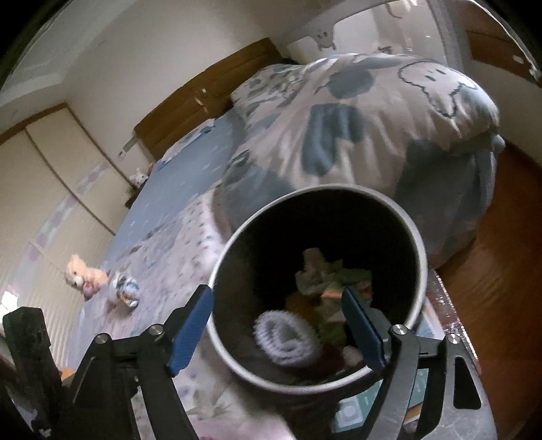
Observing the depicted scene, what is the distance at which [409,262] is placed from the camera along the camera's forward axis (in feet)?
0.457

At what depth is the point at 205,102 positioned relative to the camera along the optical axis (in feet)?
5.811

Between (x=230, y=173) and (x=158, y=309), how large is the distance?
0.872 feet

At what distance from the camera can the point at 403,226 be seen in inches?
5.78

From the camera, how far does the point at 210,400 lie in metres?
0.135

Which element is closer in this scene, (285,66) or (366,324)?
(366,324)

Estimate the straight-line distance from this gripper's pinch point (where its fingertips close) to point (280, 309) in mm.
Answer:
171

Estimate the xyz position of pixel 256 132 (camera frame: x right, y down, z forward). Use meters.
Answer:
(-0.043, -0.226, 0.436)

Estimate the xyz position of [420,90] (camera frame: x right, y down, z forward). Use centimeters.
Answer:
(22.2, -21.8, 20.5)

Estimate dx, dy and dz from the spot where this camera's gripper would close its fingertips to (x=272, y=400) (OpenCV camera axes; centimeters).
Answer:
(-0.4, 10.5, 0.5)

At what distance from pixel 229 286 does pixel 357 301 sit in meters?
0.162

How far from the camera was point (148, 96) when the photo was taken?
63.09 inches

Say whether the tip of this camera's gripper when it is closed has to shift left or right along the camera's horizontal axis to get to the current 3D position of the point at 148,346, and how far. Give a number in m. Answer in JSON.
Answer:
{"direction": "left", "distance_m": 0.050}

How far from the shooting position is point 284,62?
1557mm

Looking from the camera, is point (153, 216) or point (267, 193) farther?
point (153, 216)

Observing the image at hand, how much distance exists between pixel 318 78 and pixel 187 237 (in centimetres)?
57.8

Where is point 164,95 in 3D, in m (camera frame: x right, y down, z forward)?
(-1.205, -1.469, 1.653)

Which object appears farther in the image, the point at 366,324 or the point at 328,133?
the point at 328,133

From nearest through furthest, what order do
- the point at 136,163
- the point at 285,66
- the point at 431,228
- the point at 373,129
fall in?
the point at 373,129
the point at 431,228
the point at 285,66
the point at 136,163

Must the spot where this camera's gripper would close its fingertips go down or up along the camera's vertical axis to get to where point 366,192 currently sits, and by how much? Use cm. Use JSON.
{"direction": "up", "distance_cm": 7.5}

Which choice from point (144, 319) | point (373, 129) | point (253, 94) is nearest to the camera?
point (373, 129)

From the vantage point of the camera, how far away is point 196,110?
1.801m

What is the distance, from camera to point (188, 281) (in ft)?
0.856

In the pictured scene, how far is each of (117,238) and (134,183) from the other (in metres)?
1.615

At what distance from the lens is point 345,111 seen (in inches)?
10.62

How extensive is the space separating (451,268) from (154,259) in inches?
35.45

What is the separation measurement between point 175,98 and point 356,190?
7.553ft
